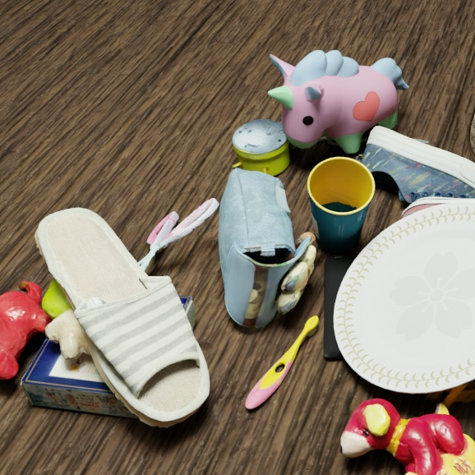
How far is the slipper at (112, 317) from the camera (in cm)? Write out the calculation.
Opposite edges: (35, 238), (208, 395)
Physical size across the line of sight ~ 24.4 cm
Size in the image = sqrt((208 - 35)**2 + (395 - 238)**2) = 234 px
Focal length ~ 750 px
Depth = focal length * physical size / size in the image = 750 * 24.4 / 234 = 78.2 cm
